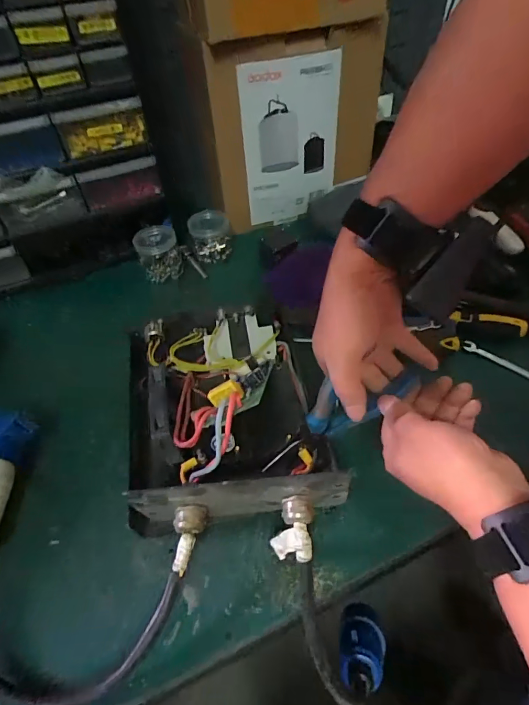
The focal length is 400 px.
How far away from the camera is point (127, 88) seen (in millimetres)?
514

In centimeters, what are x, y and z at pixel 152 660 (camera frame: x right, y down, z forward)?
(-8.4, 23.1, 29.7)

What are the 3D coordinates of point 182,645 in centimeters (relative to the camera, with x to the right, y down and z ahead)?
(-6.4, 22.6, 30.6)

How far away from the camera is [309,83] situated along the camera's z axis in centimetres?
56.0

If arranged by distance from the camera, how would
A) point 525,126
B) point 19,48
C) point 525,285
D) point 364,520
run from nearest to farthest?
1. point 525,126
2. point 364,520
3. point 19,48
4. point 525,285

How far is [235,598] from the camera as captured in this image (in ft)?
1.09

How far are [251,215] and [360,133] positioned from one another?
269 millimetres

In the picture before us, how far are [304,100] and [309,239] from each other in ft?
0.64

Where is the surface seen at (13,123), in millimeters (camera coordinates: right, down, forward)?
(-309, -282, 488)

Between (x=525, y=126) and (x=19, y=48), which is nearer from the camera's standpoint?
(x=525, y=126)

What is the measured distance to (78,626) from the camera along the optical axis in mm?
320

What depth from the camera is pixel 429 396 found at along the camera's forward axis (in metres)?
0.33

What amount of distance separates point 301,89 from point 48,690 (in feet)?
2.33

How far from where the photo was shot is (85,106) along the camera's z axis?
508 mm

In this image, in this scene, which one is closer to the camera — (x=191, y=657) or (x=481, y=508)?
(x=481, y=508)

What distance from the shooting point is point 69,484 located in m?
0.40

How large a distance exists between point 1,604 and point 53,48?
1.891ft

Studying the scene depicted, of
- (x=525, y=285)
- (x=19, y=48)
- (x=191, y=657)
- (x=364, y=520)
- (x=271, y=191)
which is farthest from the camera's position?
(x=271, y=191)

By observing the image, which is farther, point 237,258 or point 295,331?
point 237,258

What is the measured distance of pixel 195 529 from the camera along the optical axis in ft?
1.05

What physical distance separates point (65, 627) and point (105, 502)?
0.10 m

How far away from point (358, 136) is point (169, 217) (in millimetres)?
390

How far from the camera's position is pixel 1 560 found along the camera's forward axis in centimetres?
35.0
